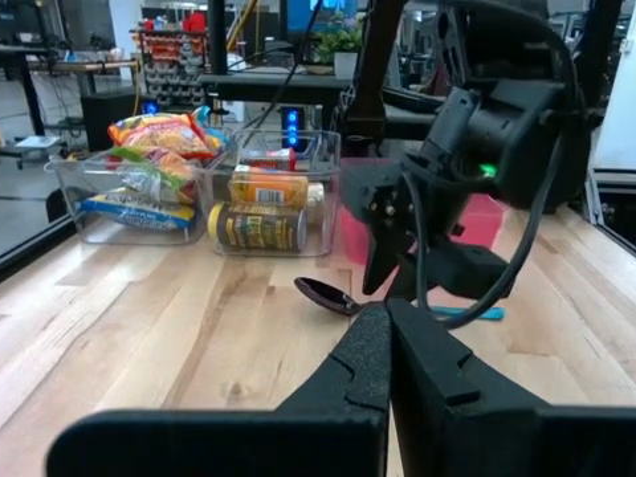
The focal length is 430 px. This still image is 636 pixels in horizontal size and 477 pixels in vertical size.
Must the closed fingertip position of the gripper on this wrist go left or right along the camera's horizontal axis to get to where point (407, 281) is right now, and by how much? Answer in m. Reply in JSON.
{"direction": "right", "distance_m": 0.057}

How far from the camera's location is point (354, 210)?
1.110 ft

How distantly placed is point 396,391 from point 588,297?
1.444 ft

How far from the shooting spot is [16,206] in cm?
332.0

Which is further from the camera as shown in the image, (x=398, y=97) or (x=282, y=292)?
(x=398, y=97)

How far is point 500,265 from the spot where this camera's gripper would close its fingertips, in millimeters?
218

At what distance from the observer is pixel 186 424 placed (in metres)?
0.04

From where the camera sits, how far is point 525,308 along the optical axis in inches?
16.26

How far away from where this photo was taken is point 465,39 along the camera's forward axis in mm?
279

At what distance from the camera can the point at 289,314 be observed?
40.5 cm

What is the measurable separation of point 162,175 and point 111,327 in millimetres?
211

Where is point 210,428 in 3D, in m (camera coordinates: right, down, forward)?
(-0.009, 0.016, 0.036)

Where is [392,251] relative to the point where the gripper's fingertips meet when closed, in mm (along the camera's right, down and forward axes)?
(52, -9, 282)

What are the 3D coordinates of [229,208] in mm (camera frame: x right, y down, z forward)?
(-102, -34, 507)

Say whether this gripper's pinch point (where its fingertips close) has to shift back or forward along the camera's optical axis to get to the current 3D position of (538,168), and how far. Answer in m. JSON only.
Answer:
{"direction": "forward", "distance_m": 0.143}

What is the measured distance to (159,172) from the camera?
0.53 m

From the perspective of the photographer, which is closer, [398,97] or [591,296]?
[591,296]

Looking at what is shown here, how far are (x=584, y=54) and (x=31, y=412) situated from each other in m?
0.79

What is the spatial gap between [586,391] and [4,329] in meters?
0.48

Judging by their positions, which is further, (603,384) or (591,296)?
(591,296)

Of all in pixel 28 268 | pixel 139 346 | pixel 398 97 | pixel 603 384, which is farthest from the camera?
pixel 398 97

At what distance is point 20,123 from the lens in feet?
14.90

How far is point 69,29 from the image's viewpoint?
4.10m

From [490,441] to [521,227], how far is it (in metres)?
0.63

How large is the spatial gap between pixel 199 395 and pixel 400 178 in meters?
0.22

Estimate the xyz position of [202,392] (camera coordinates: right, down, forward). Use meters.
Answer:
(-0.083, 0.112, 0.313)

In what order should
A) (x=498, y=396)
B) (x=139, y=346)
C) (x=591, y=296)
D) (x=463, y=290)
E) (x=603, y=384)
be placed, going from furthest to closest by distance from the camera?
(x=591, y=296), (x=139, y=346), (x=603, y=384), (x=463, y=290), (x=498, y=396)
